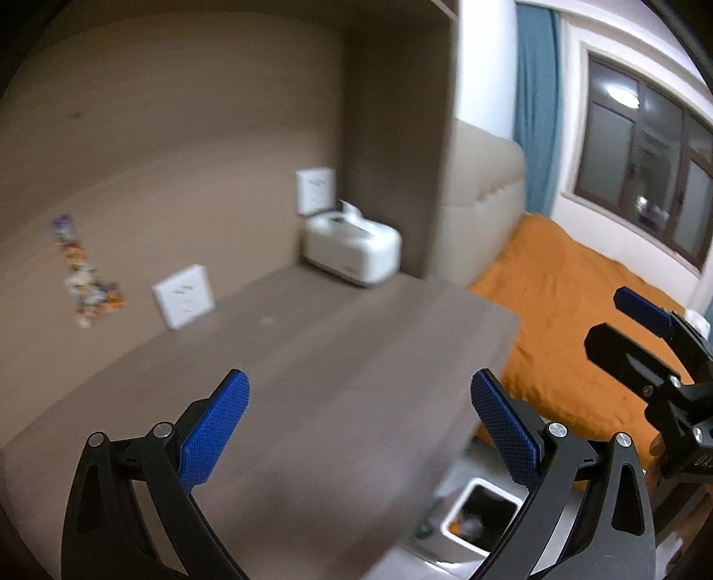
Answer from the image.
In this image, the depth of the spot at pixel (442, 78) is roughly 12 in.
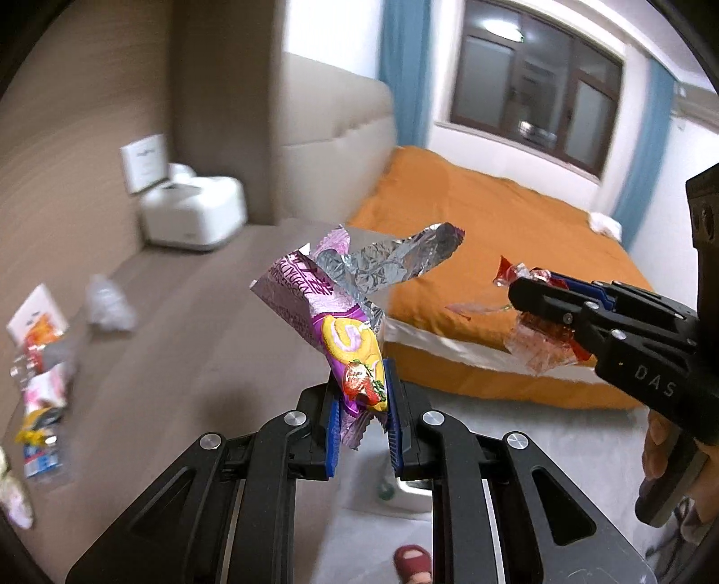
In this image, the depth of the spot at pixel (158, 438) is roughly 7 in.
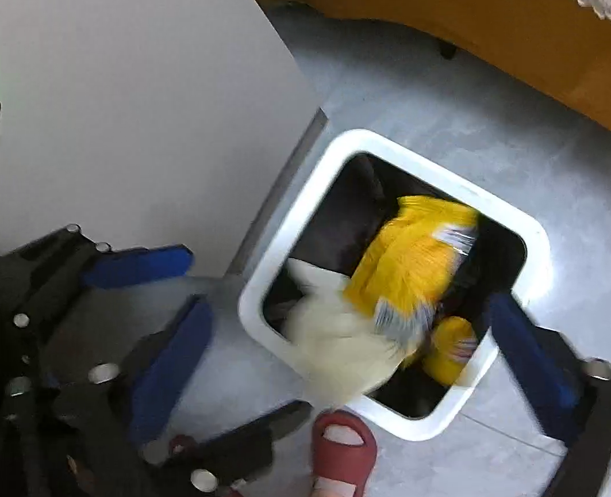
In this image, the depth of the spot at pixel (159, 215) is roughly 15 in.
